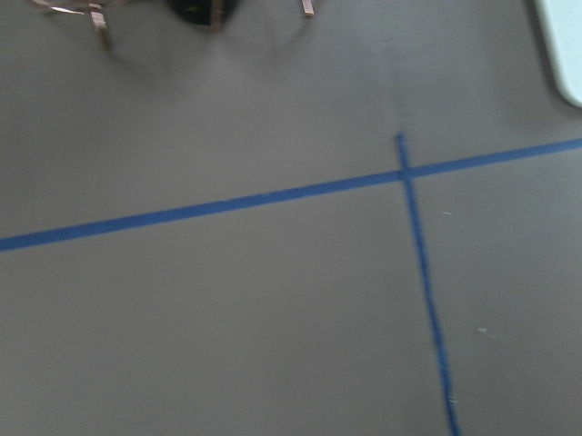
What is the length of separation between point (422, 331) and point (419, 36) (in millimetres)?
280

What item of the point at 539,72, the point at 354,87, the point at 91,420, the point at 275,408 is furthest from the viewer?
the point at 539,72

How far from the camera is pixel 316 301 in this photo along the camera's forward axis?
362 millimetres

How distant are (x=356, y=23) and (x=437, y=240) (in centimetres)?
21.6

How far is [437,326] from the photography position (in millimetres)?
391

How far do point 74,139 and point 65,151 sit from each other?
11mm

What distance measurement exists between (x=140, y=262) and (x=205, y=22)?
0.208m

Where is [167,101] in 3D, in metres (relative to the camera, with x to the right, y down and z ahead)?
(-0.100, -0.097, 0.344)

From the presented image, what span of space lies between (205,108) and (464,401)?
35.1cm

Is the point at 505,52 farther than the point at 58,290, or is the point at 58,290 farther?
the point at 505,52

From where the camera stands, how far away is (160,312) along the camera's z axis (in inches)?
12.95

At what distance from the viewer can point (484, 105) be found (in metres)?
0.421

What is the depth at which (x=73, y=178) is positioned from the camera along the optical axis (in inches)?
12.64

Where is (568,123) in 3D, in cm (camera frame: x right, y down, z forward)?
(29.6, -10.3, 44.9)

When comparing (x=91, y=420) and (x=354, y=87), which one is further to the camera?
(x=354, y=87)

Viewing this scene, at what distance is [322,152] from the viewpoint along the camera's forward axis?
1.227 ft

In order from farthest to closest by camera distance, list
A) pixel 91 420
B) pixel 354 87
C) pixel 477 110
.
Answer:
pixel 477 110, pixel 354 87, pixel 91 420

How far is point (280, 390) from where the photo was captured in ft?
1.140

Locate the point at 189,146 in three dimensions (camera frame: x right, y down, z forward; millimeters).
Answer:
(-83, -60, 345)

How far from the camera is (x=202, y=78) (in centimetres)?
35.3

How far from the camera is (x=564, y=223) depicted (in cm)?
43.8

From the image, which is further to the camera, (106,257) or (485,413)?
(485,413)

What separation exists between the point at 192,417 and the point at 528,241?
0.355 m
